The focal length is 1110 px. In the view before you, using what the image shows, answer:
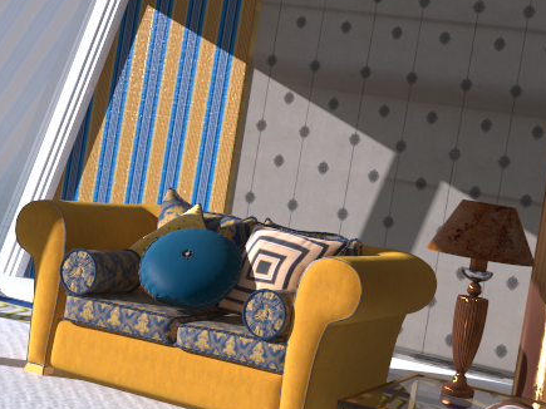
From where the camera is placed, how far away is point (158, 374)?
5058 millimetres

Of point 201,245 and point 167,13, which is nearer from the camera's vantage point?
point 201,245

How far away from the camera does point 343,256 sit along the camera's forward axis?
4.82 metres

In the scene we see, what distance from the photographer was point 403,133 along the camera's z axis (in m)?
6.84

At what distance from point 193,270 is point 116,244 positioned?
2.32ft

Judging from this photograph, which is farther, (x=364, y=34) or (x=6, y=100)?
(x=6, y=100)

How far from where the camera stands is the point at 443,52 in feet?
22.1

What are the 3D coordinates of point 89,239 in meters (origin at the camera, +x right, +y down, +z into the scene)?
(-0.88, 0.17, 5.45)

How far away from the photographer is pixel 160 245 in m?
5.23

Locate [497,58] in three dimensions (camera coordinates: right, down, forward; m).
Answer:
(1.35, -0.88, 6.60)

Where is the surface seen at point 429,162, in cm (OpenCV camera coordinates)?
(96, -26, 676)

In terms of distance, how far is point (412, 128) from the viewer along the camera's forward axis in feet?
22.4

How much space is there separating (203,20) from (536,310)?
11.7ft

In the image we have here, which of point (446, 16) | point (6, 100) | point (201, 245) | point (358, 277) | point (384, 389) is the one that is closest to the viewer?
point (358, 277)

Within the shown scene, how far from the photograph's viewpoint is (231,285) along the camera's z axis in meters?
5.12

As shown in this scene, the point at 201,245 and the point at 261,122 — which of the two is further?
the point at 261,122

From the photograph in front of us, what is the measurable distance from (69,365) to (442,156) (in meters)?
2.66

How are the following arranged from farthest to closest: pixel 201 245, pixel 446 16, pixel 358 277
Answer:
pixel 446 16 → pixel 201 245 → pixel 358 277

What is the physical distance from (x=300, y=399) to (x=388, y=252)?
1036 millimetres

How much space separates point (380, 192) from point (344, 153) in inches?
13.7

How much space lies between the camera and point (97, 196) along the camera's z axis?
774 centimetres

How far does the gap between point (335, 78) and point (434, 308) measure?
1.58 meters

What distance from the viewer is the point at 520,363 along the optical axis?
189 inches
